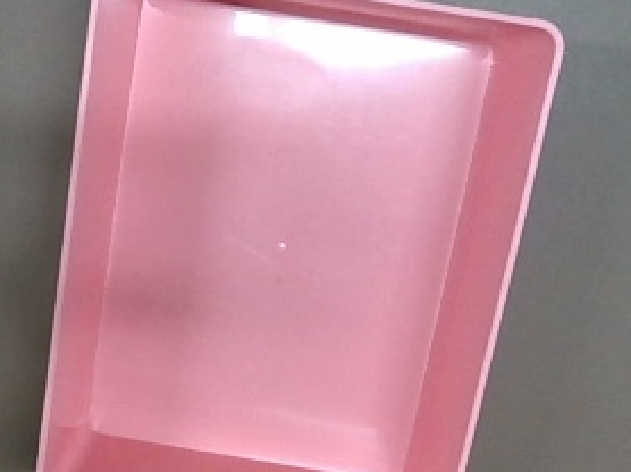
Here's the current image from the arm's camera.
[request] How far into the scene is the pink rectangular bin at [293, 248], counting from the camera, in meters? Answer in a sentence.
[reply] From where the picture was taken, the pink rectangular bin at [293, 248] is about 0.576 m away.
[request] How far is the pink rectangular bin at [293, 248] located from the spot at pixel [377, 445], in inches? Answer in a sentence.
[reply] The segment joining the pink rectangular bin at [293, 248] and the spot at pixel [377, 445] has a length of 5.9 in.
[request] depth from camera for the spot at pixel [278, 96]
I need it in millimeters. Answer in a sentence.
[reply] The distance from the camera to the spot at pixel [278, 96] is 555 mm.
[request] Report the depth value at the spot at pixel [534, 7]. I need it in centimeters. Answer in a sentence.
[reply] In this image, the depth of the spot at pixel [534, 7] is roughly 55.2 cm.
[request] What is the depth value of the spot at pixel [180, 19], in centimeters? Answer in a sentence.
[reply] In this image, the depth of the spot at pixel [180, 19] is roughly 54.3 cm.
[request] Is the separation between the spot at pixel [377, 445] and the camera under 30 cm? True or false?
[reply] False
